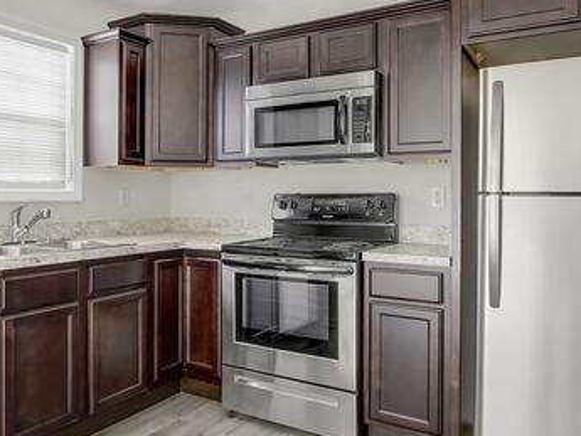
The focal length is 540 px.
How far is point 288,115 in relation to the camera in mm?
3224

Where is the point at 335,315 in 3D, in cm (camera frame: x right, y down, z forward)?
(22, 49, 284)

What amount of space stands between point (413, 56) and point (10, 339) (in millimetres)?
2422

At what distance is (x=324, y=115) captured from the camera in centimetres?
310

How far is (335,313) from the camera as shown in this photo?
9.30 ft

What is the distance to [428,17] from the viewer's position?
289 centimetres

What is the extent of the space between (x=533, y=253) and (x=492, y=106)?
60 cm

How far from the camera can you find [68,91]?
337cm

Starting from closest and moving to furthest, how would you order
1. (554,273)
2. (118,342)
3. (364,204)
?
1. (554,273)
2. (118,342)
3. (364,204)

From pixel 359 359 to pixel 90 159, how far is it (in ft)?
6.81

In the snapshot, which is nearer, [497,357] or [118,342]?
[497,357]

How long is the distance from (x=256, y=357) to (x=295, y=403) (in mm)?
311

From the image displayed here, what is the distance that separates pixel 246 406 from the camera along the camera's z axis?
3062 millimetres

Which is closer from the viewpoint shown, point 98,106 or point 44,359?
point 44,359

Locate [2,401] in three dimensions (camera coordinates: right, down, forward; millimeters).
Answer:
(-1254, 799, 2239)

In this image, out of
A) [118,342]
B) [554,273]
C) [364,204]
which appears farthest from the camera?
[364,204]

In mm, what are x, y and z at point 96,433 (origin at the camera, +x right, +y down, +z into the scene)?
(-1028, 1136, 2789)

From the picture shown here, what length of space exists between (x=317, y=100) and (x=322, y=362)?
56.4 inches

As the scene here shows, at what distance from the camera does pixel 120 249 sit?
2.85 metres

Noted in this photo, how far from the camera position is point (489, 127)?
2.31 metres

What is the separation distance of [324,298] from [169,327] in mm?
1013

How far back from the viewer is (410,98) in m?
2.96
